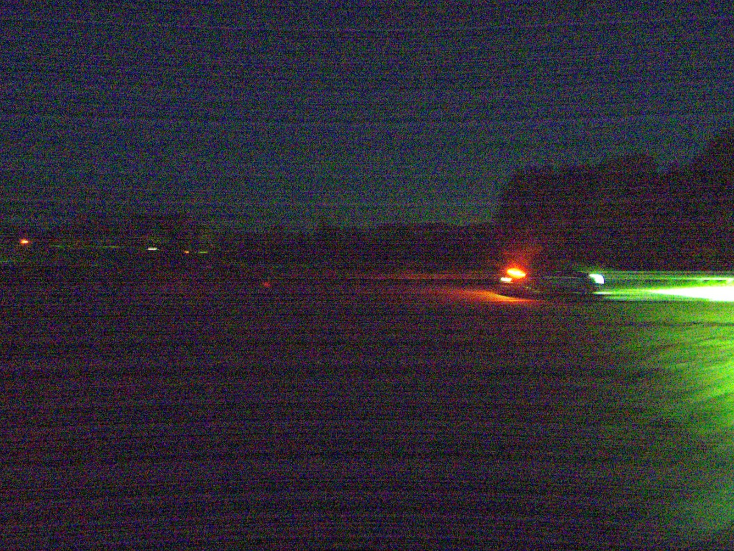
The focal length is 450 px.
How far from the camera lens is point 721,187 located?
1784 inches

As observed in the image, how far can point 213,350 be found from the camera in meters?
8.04

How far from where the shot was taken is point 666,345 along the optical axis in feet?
30.6

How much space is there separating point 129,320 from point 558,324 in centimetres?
1251

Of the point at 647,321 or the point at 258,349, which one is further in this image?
the point at 647,321

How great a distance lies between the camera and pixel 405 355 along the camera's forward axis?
779 centimetres

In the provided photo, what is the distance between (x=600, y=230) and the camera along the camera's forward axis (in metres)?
52.9

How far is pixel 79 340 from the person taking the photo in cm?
864

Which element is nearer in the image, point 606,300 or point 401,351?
point 401,351

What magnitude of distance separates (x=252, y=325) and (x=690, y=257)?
54811mm

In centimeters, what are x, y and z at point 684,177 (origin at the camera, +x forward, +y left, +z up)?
(4653, -3205, 955)

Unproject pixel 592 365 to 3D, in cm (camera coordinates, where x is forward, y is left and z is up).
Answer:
(713, -352, -135)

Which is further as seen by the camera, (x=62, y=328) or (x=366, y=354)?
(x=62, y=328)

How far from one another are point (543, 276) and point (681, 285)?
1315cm

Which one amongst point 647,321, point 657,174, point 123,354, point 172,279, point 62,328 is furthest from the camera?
point 657,174

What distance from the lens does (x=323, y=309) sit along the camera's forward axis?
1492 cm

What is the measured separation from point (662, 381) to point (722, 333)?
718 centimetres

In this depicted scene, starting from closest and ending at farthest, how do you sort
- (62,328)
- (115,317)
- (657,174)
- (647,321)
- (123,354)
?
(123,354), (62,328), (115,317), (647,321), (657,174)

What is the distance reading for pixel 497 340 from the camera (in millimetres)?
9815

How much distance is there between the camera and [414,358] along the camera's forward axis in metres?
7.51

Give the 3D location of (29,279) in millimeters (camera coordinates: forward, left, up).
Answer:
(24816, 18909, -210)

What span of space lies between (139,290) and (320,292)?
8945 mm

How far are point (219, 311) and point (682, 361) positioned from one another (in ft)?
38.6
